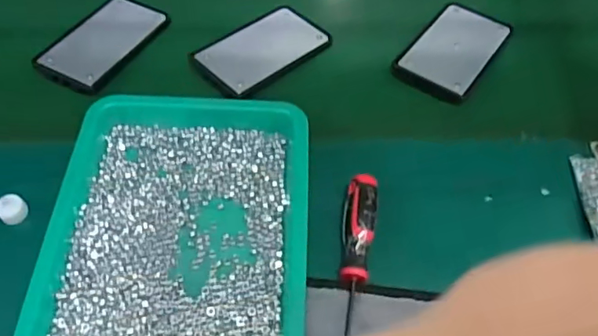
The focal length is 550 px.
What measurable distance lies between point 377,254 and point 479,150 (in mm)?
121

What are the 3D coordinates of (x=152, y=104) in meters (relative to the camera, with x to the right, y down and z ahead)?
(-0.121, -0.052, 0.442)

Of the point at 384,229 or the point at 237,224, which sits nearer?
the point at 237,224

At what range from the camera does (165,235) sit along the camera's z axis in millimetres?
385

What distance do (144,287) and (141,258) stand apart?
22 millimetres

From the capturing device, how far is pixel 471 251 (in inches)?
17.17

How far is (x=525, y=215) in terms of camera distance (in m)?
0.427

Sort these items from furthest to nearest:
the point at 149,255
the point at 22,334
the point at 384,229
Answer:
1. the point at 384,229
2. the point at 149,255
3. the point at 22,334

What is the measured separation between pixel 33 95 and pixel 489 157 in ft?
1.934

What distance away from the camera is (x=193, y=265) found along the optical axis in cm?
37.5

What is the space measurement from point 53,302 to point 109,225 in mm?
64

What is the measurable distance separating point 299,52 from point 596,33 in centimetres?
28.7

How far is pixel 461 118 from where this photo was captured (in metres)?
0.478

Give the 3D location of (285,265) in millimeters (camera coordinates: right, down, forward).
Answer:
(-10, 67, 372)

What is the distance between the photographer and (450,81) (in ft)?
1.597

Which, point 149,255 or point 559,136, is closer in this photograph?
point 149,255

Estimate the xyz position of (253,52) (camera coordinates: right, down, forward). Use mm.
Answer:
(-42, -106, 497)

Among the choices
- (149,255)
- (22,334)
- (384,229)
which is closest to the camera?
(22,334)

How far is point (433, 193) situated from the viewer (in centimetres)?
46.1

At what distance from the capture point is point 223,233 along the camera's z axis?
39.0 centimetres

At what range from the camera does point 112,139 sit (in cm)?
43.1

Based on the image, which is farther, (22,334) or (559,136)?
(559,136)

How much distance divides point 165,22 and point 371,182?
27.2 centimetres
